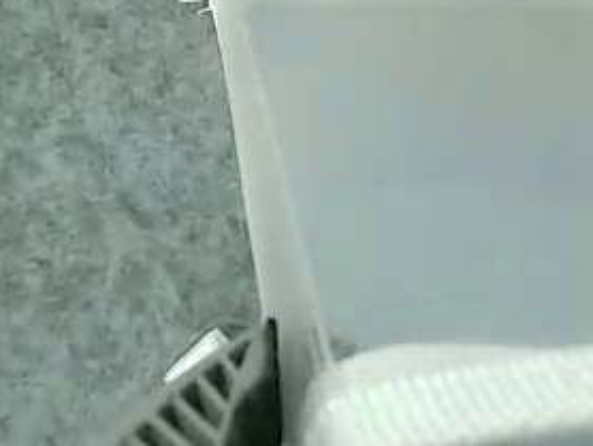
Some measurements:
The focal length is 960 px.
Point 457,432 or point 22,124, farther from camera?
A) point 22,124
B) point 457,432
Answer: A
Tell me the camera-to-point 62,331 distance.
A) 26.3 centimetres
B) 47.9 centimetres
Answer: A
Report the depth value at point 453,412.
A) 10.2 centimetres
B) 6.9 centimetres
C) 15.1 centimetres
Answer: A
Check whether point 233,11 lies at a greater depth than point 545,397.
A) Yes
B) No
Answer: A
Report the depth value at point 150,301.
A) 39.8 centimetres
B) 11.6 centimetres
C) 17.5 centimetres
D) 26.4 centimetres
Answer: D
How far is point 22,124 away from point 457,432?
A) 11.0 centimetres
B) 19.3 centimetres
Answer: B
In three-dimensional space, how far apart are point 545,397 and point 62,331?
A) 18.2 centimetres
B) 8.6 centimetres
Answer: A
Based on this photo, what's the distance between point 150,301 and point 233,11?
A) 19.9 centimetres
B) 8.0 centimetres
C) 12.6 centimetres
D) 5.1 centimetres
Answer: B
